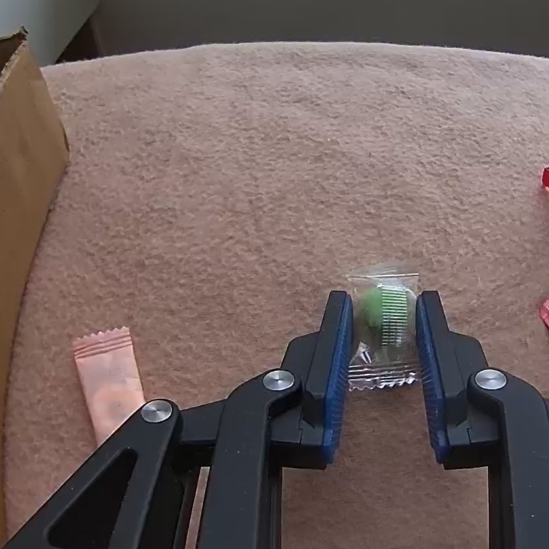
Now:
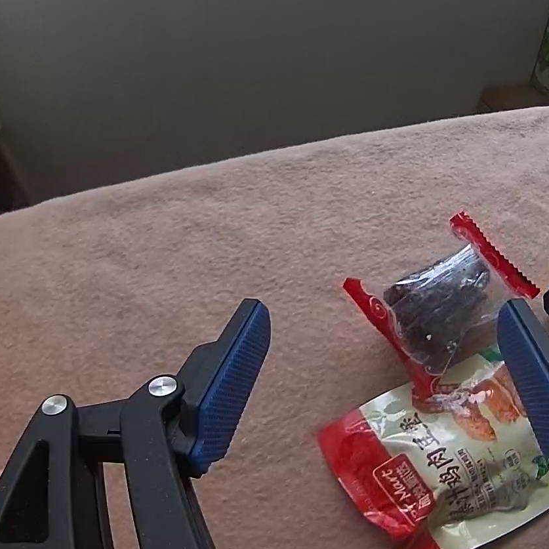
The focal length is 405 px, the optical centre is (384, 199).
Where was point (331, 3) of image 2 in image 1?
out of view
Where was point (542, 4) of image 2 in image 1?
out of view
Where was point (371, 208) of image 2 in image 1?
out of view
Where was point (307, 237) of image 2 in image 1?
[513, 127]
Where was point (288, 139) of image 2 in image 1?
hidden
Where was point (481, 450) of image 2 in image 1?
out of view
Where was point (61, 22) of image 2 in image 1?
out of view
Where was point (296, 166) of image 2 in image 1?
[491, 67]
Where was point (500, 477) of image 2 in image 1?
out of view
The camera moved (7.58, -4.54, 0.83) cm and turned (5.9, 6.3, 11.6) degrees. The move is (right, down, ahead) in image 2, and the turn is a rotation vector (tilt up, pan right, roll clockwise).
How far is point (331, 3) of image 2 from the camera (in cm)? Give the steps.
Same point in image 1: out of view, so can't triangulate
Depth by eye: about 59.1 cm
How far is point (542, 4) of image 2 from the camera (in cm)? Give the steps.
Same point in image 1: out of view, so can't triangulate
Depth by eye: about 74.6 cm
